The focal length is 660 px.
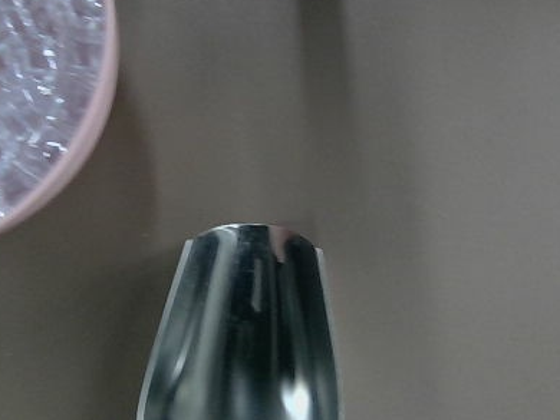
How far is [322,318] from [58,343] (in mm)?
146

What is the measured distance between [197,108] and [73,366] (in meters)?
0.157

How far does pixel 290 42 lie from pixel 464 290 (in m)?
0.165

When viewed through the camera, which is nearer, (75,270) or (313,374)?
(313,374)

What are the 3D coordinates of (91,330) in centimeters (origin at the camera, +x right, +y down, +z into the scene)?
(-10.3, 6.6, 35.9)

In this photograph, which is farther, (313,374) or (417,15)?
(417,15)

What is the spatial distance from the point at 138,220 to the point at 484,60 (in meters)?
0.207

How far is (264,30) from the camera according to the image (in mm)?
372

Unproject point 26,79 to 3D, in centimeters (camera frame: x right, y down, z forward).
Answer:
(-12.2, -6.3, 31.8)

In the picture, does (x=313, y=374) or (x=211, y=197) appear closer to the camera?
(x=313, y=374)

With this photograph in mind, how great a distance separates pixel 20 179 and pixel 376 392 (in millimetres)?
209

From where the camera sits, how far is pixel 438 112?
1.195 feet

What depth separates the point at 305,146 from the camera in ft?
1.196

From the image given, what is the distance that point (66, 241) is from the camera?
0.364 metres

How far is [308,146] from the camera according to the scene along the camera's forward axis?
1.196 feet

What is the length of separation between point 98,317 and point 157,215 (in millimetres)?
65

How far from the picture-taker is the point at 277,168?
1.194 feet

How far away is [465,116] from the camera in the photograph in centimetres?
36.4

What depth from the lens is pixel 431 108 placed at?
365mm

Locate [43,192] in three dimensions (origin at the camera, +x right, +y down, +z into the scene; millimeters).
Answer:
(-100, -7, 278)

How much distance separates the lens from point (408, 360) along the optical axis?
35.2 centimetres
